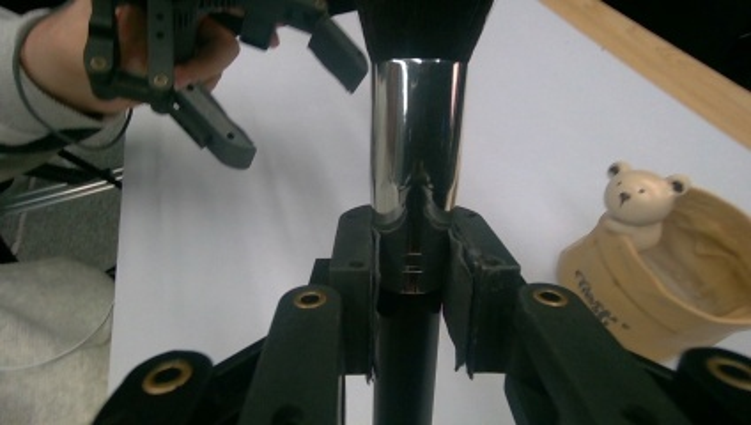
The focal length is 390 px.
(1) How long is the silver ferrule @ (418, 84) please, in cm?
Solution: 2.8
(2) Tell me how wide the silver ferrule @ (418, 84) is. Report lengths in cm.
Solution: 1.9
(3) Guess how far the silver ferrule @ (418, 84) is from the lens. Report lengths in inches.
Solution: 3.0
